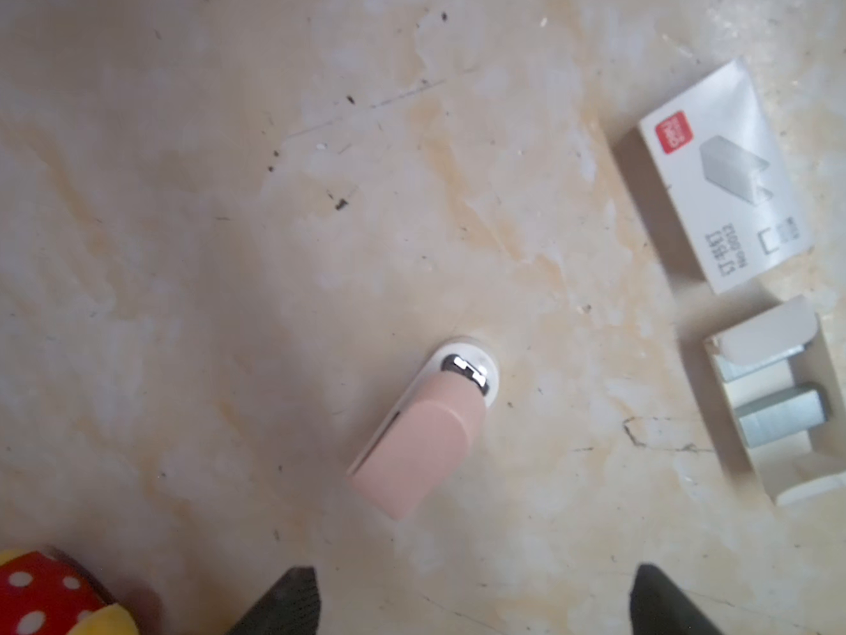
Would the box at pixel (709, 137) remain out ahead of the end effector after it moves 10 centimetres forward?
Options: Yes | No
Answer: No
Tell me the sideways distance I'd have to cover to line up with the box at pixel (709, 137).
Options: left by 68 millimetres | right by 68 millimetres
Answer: right by 68 millimetres
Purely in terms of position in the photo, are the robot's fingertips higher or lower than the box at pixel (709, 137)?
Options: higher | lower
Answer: lower
